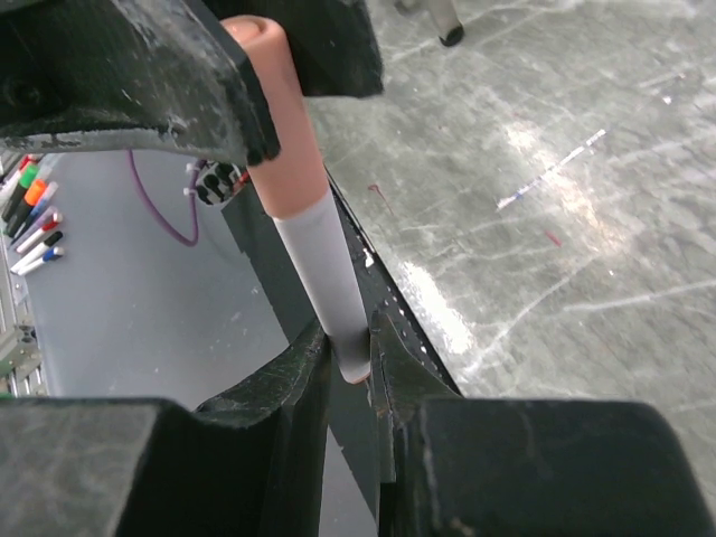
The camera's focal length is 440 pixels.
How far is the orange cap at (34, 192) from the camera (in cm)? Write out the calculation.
Actual size ≈ 4.6 cm
Edge pixels: (28, 204), (42, 180)
Apparent size = √((42 − 28)² + (204 − 180)²) = 28 px
Distance = focal length × actual size / apparent size = 440 × 4.6 / 28 = 72.3 cm
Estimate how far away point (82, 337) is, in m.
0.589
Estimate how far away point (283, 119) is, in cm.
6.8
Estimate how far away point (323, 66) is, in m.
0.060
